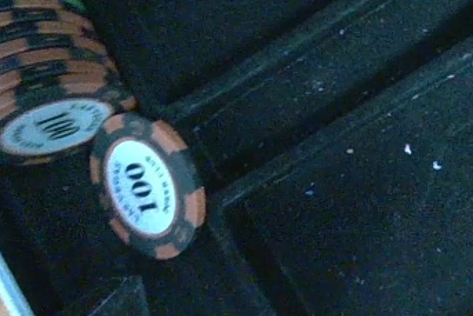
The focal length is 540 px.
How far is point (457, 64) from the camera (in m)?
0.132
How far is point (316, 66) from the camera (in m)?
0.148
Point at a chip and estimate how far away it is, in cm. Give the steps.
Pixel: (144, 173)
Endpoints: (120, 115), (176, 255)
Size in the image = √((176 - 120)² + (255 - 115)²) = 151 px
Physical size ≈ 4.0 cm
Distance = focal length × physical size / size in the image = 540 × 4.0 / 151 = 14.3 cm
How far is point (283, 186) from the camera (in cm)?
14.9
